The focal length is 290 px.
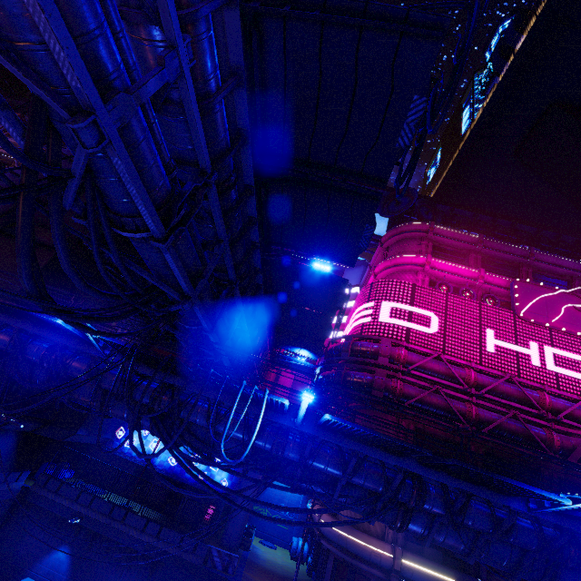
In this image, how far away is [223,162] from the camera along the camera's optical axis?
7.86 m

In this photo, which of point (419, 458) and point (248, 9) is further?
point (419, 458)

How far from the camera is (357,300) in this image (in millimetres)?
29734

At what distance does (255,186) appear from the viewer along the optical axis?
10164 millimetres

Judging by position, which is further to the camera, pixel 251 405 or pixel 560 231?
pixel 560 231

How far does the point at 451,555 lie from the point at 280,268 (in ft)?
69.5

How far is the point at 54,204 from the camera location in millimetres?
5000

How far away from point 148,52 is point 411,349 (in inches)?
918

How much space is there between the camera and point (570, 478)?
20625mm

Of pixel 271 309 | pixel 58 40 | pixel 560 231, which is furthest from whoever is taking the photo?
pixel 560 231

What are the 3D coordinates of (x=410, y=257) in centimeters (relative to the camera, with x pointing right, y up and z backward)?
(1203, 331, -2905)

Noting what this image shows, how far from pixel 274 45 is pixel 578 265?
36.8m

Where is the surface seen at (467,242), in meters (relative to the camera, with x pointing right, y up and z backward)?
(18.56, 5.01, -30.53)

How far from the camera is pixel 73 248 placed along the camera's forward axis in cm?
1942

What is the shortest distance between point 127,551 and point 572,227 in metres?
83.3

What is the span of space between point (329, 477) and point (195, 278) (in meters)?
8.81

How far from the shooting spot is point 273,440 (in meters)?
10.5

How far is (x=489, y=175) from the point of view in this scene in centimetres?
5544

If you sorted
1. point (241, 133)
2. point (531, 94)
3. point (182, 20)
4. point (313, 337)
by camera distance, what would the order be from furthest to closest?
point (531, 94)
point (313, 337)
point (241, 133)
point (182, 20)

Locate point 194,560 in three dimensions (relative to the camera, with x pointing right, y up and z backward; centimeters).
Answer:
(-586, -1652, -1777)

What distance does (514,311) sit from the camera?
25156 millimetres

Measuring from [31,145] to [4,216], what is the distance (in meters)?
19.3

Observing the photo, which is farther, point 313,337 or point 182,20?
point 313,337
